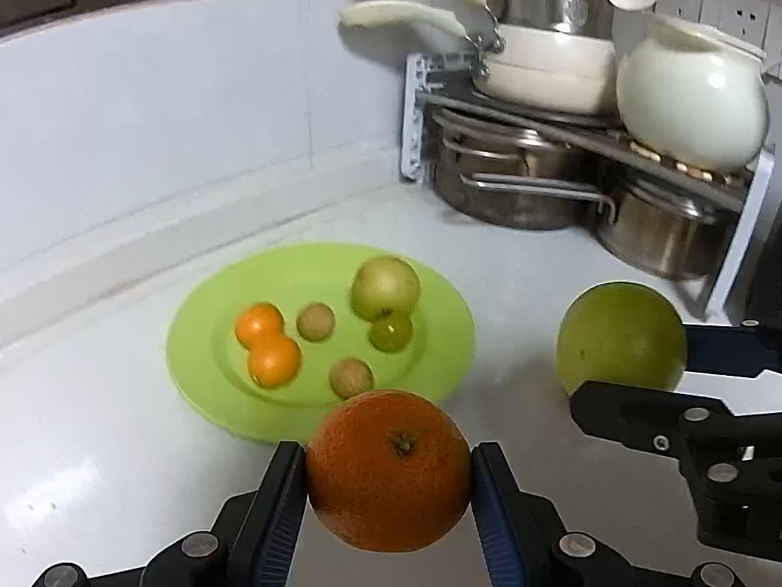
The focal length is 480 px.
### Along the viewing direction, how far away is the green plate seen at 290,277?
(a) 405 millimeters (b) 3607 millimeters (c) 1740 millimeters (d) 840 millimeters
(a)

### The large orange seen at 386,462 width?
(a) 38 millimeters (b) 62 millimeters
(a)

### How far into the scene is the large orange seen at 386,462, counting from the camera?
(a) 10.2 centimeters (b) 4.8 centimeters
(a)

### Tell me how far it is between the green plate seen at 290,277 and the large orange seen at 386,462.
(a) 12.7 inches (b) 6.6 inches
(a)

